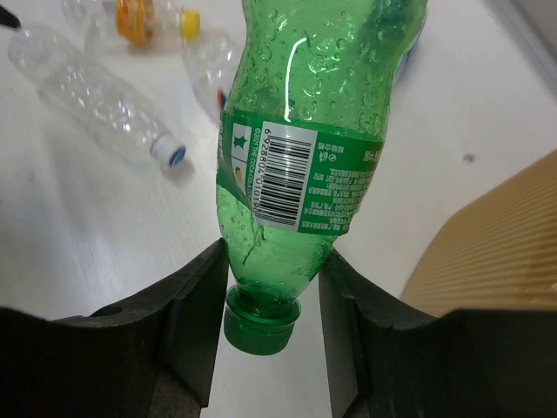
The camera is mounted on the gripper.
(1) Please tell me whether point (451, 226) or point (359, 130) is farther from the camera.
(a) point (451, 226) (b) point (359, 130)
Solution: a
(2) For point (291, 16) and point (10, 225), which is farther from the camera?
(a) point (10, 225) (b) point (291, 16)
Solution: a
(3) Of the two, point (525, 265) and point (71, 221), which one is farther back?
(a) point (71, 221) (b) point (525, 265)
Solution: a
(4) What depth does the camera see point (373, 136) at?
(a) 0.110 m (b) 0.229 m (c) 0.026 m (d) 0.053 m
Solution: a
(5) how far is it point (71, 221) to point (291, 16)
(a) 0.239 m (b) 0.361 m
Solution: b
